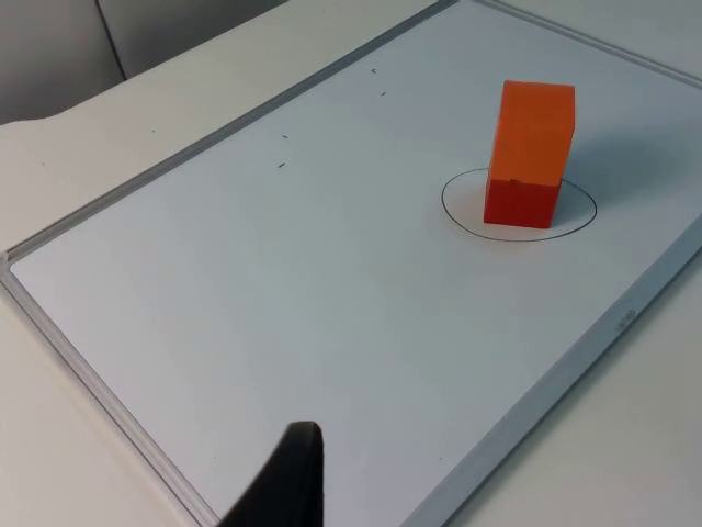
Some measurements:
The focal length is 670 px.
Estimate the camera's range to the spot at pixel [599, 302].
47.8 cm.
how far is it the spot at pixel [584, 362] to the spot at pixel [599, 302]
5.3 cm.
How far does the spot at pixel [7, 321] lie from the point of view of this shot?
50.4 cm.
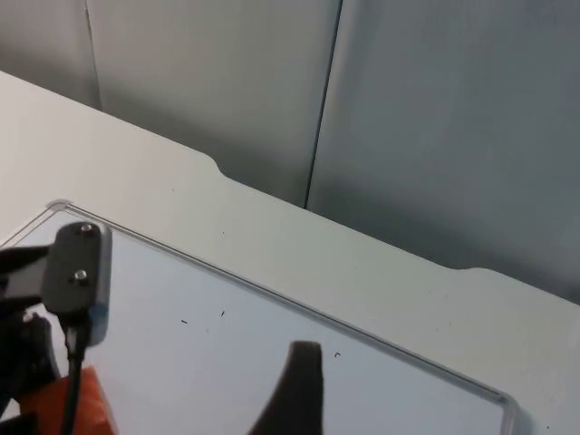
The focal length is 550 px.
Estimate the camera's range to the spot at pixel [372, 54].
64.1 cm.
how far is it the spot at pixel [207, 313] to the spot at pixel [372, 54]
35.0 cm.
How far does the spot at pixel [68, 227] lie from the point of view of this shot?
30.9 cm.
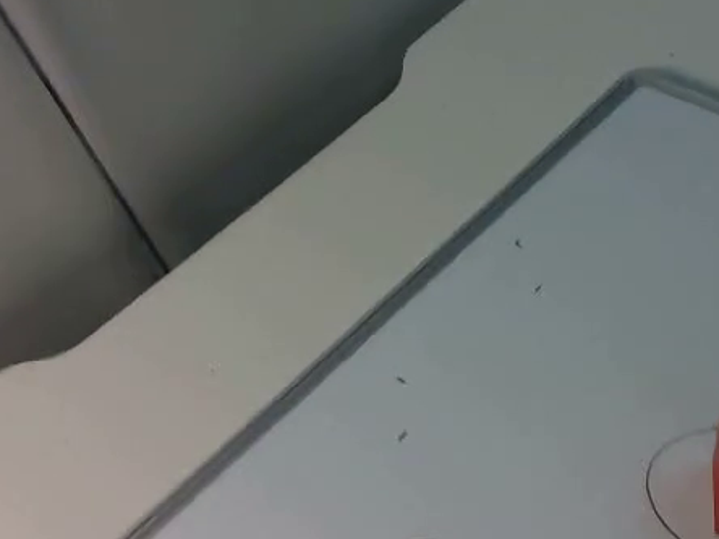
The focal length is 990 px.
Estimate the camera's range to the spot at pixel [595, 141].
72.4 cm.
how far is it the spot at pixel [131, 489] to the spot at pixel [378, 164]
30.6 cm.
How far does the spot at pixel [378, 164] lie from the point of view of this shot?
77.2 cm.
